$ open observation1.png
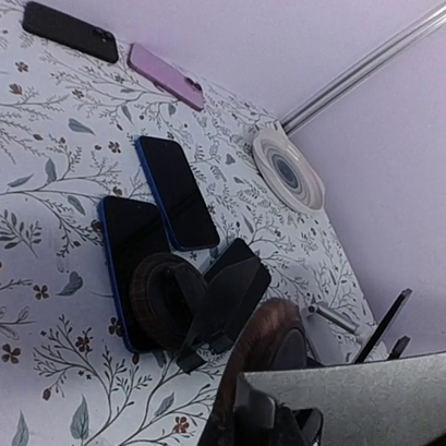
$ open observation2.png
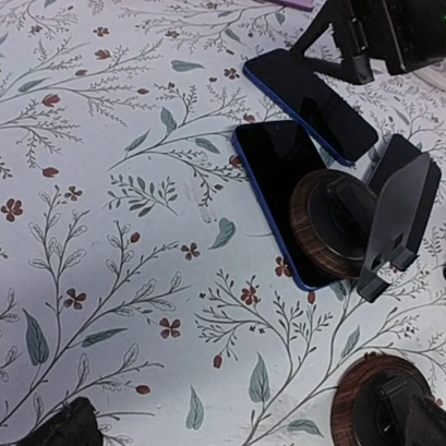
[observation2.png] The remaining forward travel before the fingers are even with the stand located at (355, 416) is 9 centimetres.
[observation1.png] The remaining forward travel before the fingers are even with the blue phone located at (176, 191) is 33 centimetres.
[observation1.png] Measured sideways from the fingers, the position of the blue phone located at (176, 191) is 8 centimetres left.
